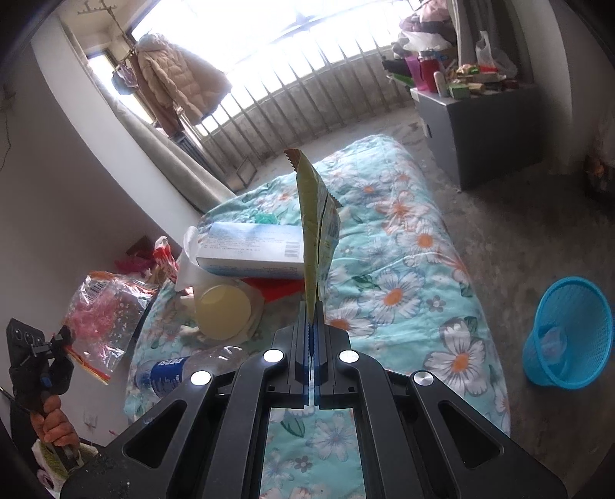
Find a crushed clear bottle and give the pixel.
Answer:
(185, 369)

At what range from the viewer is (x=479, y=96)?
55.4cm

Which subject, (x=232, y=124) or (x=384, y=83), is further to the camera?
(x=232, y=124)

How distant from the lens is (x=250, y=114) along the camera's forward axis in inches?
74.34

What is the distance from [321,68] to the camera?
1.55 metres

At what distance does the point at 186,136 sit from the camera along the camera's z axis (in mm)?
1427

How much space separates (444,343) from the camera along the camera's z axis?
172 millimetres

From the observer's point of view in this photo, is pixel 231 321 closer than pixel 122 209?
Yes

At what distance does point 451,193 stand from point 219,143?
2.19 metres

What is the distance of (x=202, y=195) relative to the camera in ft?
4.31

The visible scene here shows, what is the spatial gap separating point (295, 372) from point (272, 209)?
1.326ft

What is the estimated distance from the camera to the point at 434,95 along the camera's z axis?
698 millimetres

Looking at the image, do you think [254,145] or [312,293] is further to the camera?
[254,145]

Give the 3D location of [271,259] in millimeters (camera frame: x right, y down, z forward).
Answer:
(-48, 7, 257)

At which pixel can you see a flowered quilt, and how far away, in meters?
(404, 269), 0.238 meters

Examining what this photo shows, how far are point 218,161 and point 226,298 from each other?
241.3 centimetres

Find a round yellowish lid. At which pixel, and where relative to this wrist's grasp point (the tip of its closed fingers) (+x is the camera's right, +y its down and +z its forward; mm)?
(223,307), offset (-109, 28, 128)

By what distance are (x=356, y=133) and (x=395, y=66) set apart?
67.7 cm

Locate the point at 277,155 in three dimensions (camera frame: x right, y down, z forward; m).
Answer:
(-0.379, -0.987, 2.209)

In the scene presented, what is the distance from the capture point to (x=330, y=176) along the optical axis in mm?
399

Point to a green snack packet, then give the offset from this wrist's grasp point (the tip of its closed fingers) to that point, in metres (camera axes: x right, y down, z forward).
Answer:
(313, 230), offset (-0.002, -0.046, -0.026)
